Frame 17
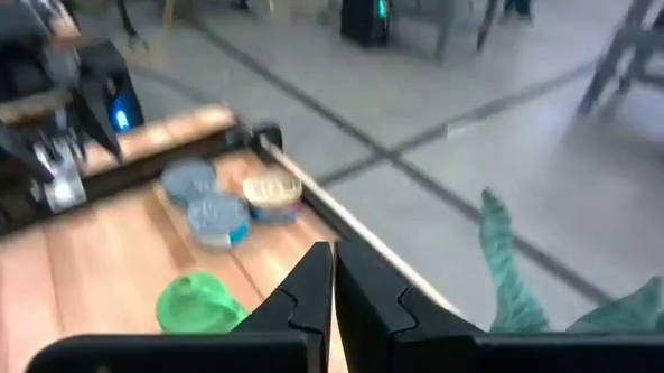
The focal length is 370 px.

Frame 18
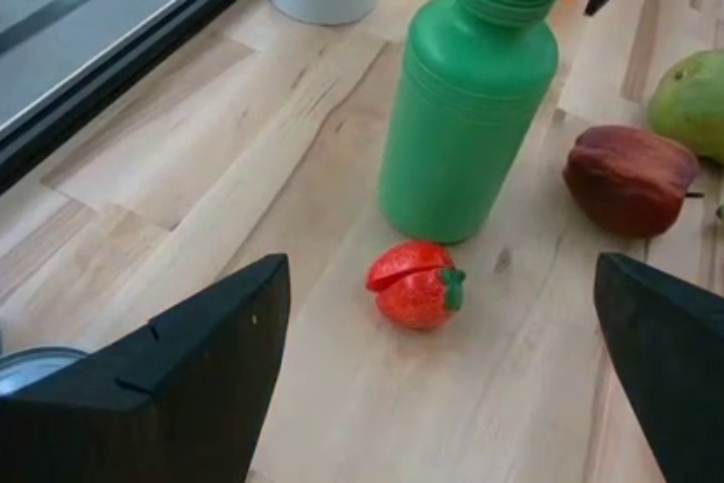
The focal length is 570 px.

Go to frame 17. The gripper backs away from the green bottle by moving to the right.
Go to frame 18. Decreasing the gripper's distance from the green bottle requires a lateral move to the right.
